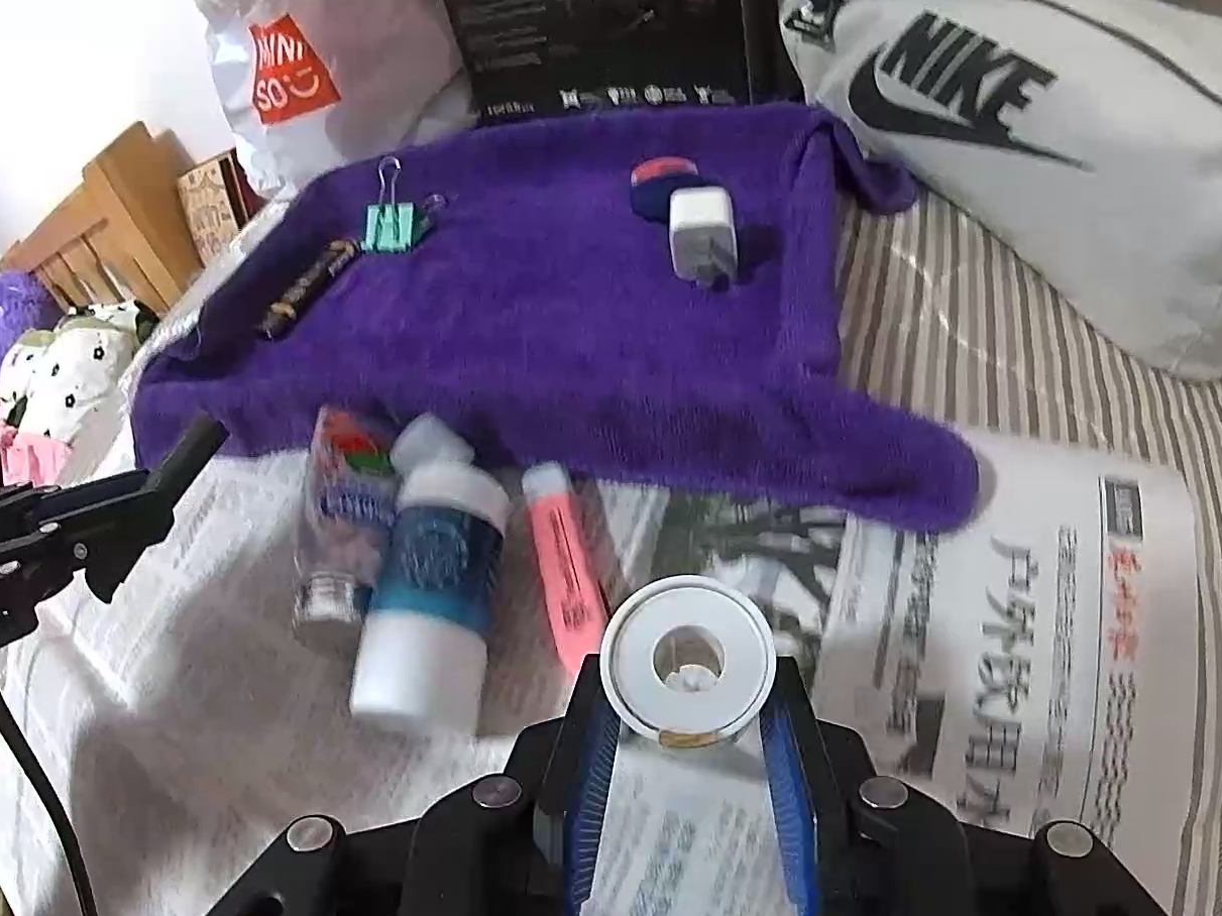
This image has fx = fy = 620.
Out of the pink tube at column 573, row 597 and the towel at column 539, row 320, which one is the farther away?
A) the pink tube B) the towel
B
How wide does the white tape roll at column 690, row 657 measure?
A) 4.6 inches B) 2.9 inches C) 1.8 inches D) 1.2 inches
D
How far away from the viewer does the white tape roll at column 690, row 657 sit?
A) 4.4 inches B) 20.2 inches C) 2.1 inches D) 9.5 inches
A
